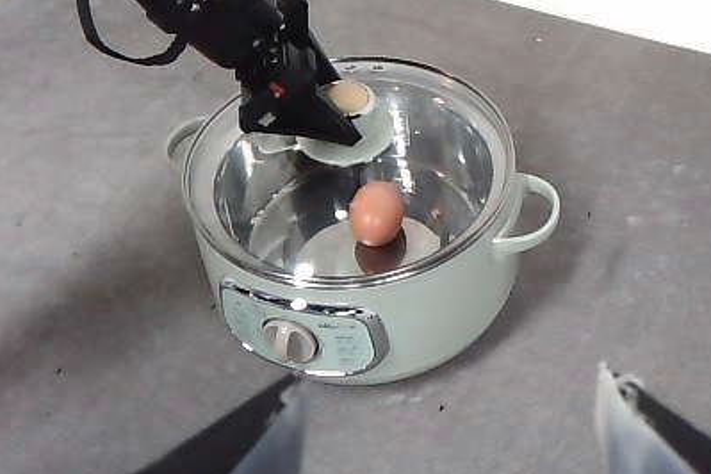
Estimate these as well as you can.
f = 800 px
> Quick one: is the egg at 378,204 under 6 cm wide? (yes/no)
Yes
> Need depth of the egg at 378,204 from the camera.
That's 62.1 cm.
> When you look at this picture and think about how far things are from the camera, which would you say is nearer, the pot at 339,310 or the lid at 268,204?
The pot.
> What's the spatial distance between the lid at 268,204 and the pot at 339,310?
The distance is about 17.1 cm.
